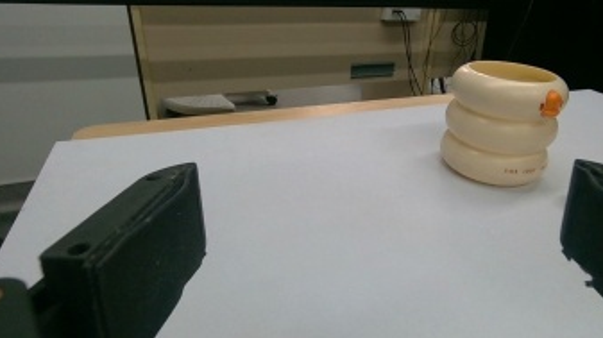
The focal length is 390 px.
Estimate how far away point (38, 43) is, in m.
1.164
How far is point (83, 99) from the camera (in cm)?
127.1
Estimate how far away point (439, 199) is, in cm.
34.1
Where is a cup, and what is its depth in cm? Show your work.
Location: (509, 102)
Edge pixels: (446, 111), (556, 134)
Apparent span = √((556 − 446)² + (134 − 111)²) = 112 px
Real span ≈ 9.9 cm
Depth = focal length × real span / apparent span = 390 × 9.9 / 112 = 34.5 cm
